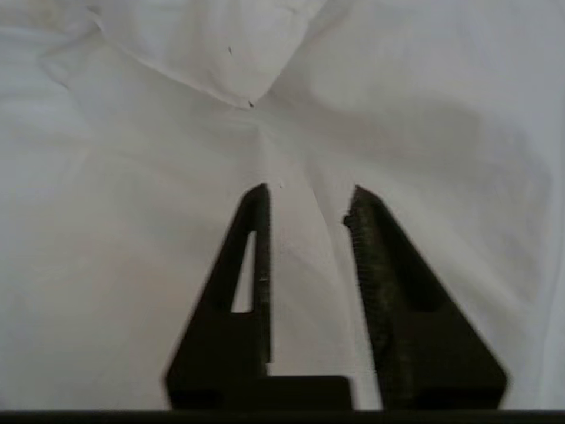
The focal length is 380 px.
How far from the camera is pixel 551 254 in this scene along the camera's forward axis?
0.250 meters

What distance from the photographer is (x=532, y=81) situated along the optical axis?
269 mm

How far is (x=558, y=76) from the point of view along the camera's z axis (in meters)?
0.266

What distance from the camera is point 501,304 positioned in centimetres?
24.9

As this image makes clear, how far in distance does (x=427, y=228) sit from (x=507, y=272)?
0.190 feet

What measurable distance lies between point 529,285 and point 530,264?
14mm

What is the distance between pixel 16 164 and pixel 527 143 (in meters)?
0.357

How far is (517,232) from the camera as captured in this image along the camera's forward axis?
25.1 cm

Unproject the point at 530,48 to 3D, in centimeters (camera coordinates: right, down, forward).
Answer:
(18.0, -11.8, 27.5)

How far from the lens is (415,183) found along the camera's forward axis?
0.262 metres

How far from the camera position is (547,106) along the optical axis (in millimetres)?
262

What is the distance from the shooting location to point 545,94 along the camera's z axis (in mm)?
264

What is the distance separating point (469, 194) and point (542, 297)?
0.082 meters

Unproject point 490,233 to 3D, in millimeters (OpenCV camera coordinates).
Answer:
(138, 14, 253)

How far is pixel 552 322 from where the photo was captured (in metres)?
0.254

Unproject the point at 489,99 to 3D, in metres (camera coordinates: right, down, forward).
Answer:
(0.138, -0.075, 0.254)

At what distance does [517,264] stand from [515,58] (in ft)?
0.485

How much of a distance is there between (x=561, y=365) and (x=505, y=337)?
0.191 feet
